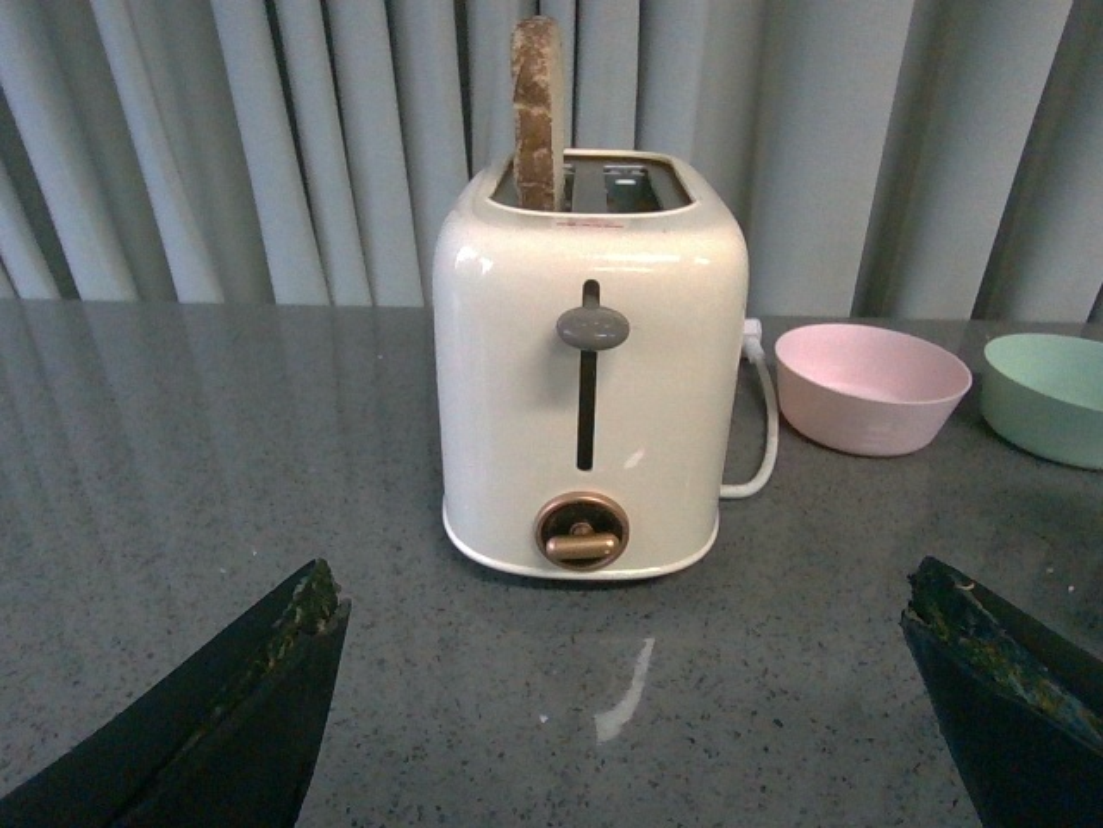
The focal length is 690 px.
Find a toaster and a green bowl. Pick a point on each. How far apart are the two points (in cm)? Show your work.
Toaster: at (588, 319), depth ≈ 22.5 cm
Green bowl: at (1046, 413), depth ≈ 40.6 cm
Difference in the image plane ≈ 28.5 cm
Depth difference = 40.6 - 22.5 = 18.1 cm
Distance = sqrt(difference in the image plane^2 + depth difference^2) = sqrt(28.5^2 + 18.1^2) = 33.8 cm
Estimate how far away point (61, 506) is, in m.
0.370
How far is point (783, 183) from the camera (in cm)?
58.6
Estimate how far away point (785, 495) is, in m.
0.384
